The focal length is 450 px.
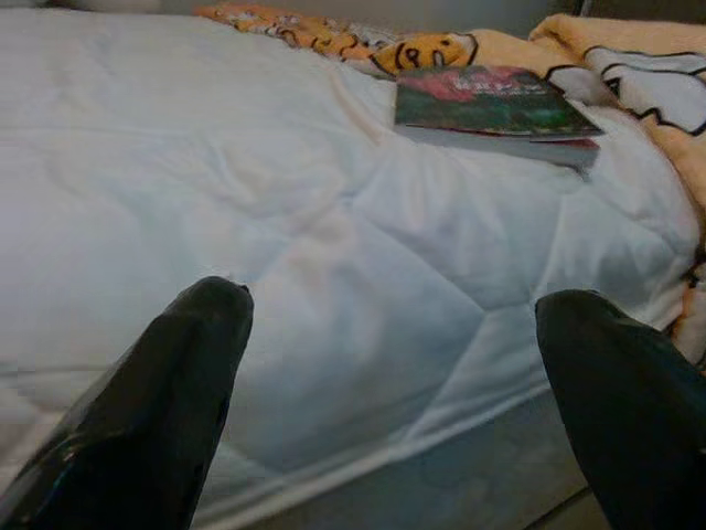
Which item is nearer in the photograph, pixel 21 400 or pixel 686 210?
pixel 21 400

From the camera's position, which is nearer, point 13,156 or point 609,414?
point 609,414

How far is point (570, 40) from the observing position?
0.57m

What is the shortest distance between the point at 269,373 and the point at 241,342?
118mm

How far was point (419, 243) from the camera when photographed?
0.875ft

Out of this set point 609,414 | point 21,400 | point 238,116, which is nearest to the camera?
point 609,414

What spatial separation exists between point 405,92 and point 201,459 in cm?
40.8

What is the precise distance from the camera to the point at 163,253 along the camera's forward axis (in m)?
0.23

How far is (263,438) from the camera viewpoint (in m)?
0.21

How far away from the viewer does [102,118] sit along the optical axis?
0.37 metres

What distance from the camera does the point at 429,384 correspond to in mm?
247

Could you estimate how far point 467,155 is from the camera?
0.34m

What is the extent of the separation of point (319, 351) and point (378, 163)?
0.16 meters

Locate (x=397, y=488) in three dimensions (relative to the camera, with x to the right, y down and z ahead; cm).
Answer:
(2.3, 13.0, 26.7)

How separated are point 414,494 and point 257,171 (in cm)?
22.9

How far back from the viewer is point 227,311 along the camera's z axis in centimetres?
8.8

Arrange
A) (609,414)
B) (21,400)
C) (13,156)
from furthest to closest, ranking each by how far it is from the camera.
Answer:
(13,156), (21,400), (609,414)

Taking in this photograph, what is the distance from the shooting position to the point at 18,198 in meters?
0.25

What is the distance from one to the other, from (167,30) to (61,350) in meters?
0.79

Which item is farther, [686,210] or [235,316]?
[686,210]

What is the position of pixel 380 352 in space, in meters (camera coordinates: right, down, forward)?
(0.011, 0.043, 0.232)

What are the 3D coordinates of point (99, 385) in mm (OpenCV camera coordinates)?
(-37, 17, 64)

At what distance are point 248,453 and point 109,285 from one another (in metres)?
0.10
